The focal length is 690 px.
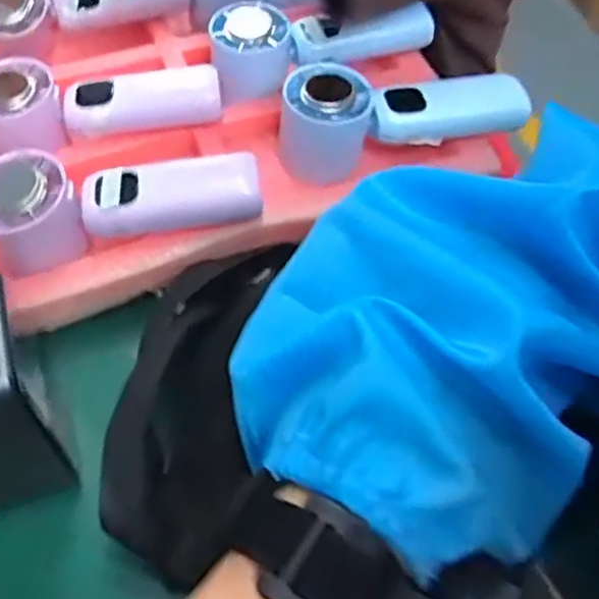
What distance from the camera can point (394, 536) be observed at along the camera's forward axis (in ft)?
0.789

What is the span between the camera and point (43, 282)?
374 millimetres

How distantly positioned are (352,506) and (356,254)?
0.328 ft

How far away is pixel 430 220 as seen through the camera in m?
0.299

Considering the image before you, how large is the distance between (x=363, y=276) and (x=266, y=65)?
0.240m

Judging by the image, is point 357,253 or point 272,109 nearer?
point 357,253

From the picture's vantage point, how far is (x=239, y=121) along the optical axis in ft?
1.419

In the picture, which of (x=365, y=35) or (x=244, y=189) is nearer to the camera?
(x=244, y=189)

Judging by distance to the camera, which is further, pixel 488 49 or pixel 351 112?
pixel 488 49

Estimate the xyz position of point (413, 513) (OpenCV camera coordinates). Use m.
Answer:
(0.035, 0.064, 0.240)

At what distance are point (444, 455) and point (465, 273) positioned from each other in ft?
0.208

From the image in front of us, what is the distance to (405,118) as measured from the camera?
414 mm

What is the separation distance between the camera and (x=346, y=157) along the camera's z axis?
1.443 feet

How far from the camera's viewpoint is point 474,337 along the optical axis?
249 millimetres

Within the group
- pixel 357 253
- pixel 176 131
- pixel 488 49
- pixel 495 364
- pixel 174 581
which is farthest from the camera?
pixel 488 49

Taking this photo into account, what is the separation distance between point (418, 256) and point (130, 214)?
0.165 m

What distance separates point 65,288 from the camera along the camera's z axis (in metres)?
0.370

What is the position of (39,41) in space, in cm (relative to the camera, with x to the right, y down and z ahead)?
(-19.4, -19.2, 47.1)

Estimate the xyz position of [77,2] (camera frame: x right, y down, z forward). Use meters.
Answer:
(-0.157, -0.210, 0.446)

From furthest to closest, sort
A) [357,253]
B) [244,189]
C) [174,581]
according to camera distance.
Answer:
[244,189], [174,581], [357,253]

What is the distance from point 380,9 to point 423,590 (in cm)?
35.1

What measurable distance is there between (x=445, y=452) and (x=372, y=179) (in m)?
0.123

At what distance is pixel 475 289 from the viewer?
25.5 cm
